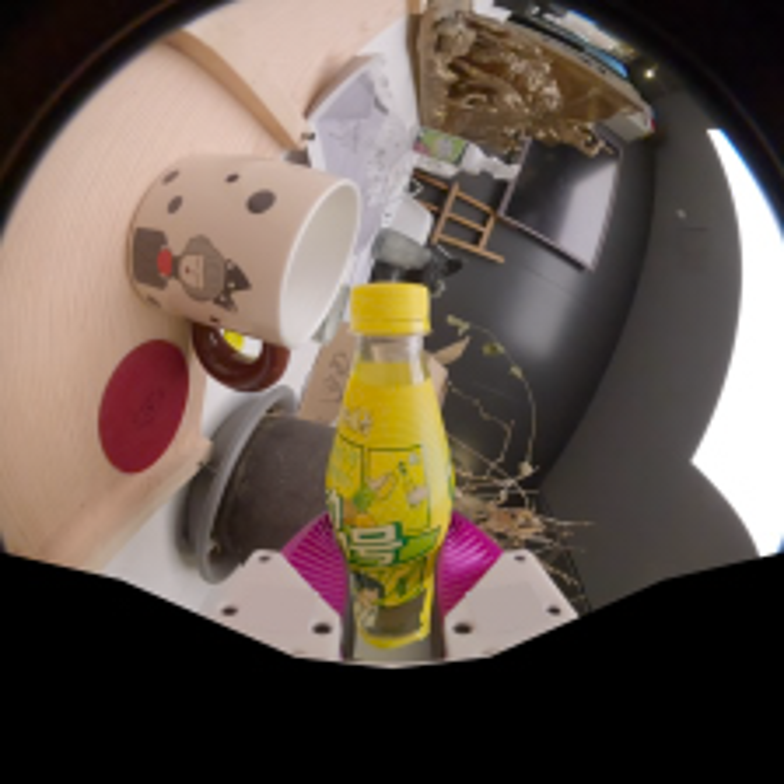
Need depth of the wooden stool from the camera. 74.0 in
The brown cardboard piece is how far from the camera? 23.7 in
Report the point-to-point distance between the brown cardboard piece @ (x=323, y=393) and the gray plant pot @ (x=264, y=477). 13.5 in
